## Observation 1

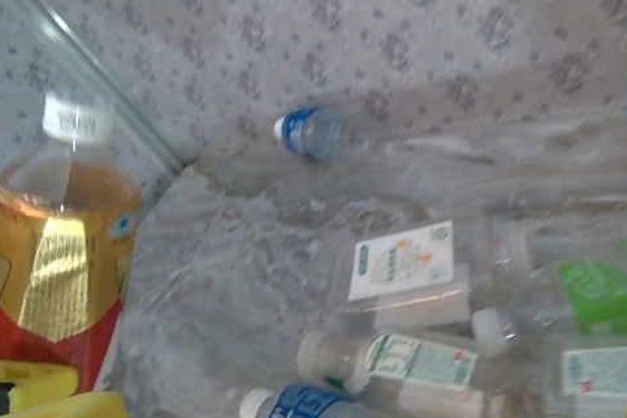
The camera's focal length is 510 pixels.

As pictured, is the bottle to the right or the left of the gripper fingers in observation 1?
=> left
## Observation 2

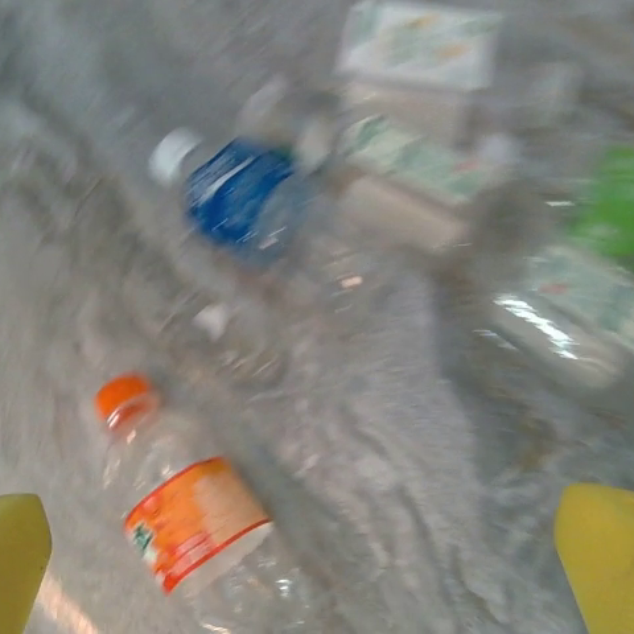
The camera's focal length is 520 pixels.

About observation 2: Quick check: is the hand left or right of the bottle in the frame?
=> right
